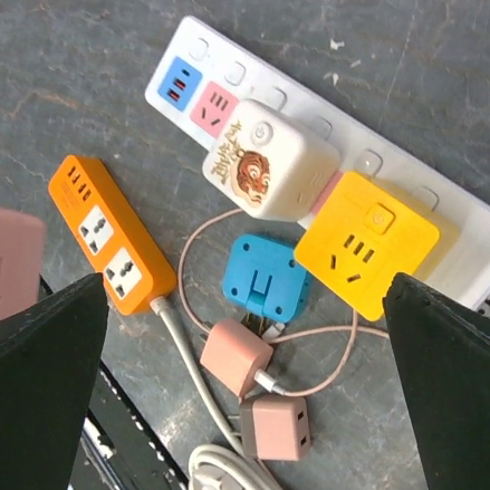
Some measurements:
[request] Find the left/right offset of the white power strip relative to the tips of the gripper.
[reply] 1.1 in left.
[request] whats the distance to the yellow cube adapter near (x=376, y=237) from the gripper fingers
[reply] 4.6 in.
